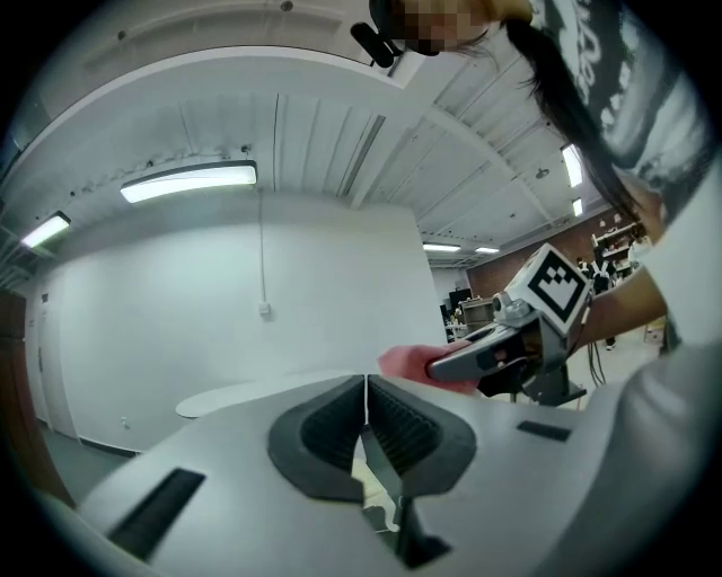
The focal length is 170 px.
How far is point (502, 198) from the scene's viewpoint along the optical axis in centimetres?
231.0

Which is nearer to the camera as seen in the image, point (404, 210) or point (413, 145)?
point (413, 145)

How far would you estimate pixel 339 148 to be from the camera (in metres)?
1.323

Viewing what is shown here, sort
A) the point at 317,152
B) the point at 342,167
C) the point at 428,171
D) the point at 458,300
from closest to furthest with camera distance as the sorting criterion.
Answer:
the point at 317,152 < the point at 342,167 < the point at 428,171 < the point at 458,300

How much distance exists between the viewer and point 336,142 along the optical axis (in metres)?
1.258

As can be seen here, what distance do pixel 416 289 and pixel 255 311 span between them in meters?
1.772

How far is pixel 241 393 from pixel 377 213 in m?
2.334

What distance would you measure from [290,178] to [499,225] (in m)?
4.485

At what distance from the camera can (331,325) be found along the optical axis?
5.084 ft

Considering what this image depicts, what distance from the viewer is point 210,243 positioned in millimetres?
1274

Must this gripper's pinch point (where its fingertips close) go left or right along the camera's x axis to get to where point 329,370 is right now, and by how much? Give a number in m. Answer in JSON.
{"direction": "left", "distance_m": 0.273}

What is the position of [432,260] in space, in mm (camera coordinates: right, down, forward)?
(2197, -853, 4966)

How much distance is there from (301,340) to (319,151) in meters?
1.763

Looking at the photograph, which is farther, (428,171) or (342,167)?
(428,171)

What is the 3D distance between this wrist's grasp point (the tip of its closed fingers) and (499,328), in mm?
165

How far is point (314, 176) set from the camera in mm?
1604

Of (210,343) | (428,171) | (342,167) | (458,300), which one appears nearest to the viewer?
(210,343)

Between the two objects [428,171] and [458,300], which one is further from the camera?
[458,300]

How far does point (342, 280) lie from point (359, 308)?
1.091 feet

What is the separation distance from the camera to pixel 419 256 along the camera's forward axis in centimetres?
221.1

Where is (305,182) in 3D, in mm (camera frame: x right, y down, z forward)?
(-619, -1180, 1648)

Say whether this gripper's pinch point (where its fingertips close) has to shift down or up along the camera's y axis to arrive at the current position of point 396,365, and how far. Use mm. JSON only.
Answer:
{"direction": "down", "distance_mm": 33}

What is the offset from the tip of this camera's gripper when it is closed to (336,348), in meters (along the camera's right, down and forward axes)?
(-0.235, 0.507, 1.403)

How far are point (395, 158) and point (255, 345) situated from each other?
7.469 feet

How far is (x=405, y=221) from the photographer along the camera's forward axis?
2.288 meters

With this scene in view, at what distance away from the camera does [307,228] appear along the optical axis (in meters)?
1.695

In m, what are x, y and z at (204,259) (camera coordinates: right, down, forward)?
(-1.441, -0.266, 1.228)
